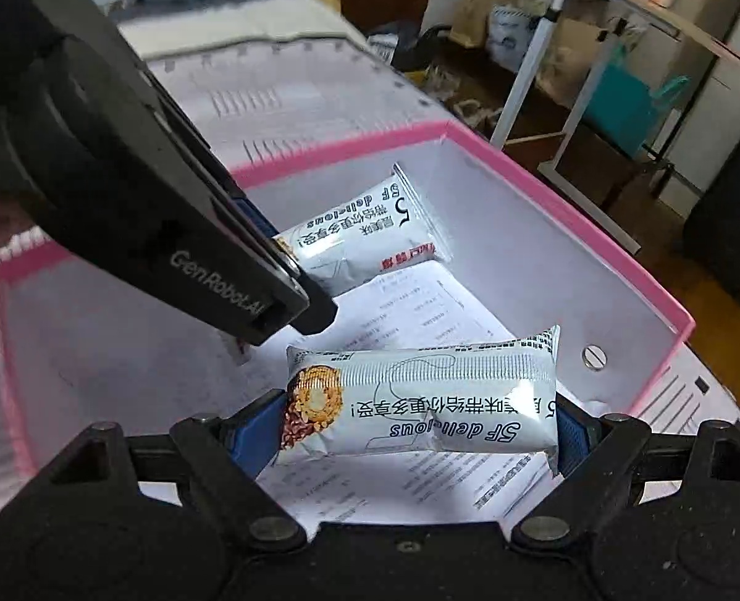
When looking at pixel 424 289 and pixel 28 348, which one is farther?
pixel 424 289

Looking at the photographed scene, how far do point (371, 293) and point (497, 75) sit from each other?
62.01 inches

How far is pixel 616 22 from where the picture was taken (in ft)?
2.827

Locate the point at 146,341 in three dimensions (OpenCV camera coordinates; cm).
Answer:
(-13.0, 2.4, 24.5)

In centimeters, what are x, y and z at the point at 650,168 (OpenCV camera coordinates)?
(84.1, -40.1, 116.6)

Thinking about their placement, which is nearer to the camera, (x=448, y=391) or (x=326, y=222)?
(x=448, y=391)

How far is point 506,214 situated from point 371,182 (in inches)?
3.54

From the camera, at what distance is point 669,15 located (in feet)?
1.932

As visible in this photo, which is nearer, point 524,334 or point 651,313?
point 651,313

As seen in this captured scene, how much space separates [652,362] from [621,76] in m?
1.183

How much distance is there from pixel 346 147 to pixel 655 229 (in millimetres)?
1368

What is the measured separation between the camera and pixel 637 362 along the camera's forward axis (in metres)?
0.231

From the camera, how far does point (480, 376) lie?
0.373ft

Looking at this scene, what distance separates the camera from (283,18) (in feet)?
2.203

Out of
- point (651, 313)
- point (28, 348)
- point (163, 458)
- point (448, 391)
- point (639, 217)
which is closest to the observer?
point (163, 458)

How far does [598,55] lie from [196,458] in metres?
1.240

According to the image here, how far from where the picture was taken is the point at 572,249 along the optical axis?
0.834ft

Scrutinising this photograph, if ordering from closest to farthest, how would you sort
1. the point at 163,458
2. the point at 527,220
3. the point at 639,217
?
1. the point at 163,458
2. the point at 527,220
3. the point at 639,217

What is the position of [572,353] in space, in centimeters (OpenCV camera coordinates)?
(13.1, 3.5, 27.9)

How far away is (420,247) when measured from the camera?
0.180 meters

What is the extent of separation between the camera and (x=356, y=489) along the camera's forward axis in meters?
0.232

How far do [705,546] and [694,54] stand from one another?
160.3 cm

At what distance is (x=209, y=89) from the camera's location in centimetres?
48.2
